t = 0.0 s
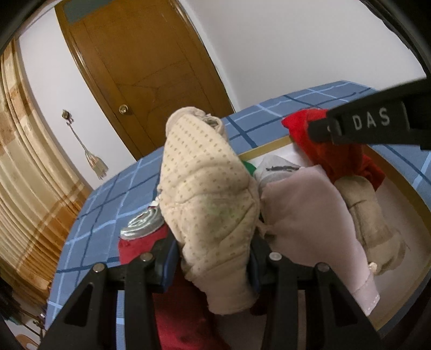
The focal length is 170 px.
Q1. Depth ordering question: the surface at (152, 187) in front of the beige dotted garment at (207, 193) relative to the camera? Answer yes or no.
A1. No.

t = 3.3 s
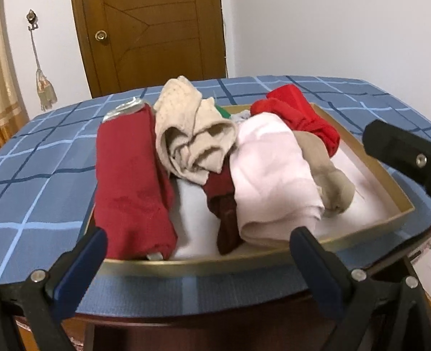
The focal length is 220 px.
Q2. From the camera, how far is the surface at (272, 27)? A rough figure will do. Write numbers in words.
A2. Eighty-one centimetres.

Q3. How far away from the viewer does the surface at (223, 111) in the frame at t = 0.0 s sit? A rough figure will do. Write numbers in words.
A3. One hundred nine centimetres.

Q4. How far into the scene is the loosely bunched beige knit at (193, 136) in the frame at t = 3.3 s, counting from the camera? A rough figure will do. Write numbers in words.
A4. Seventeen centimetres.

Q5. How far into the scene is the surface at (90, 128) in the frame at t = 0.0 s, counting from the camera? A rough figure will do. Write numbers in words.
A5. Eighty centimetres.

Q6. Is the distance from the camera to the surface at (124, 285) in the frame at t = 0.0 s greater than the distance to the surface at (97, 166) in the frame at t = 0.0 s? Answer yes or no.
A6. No.

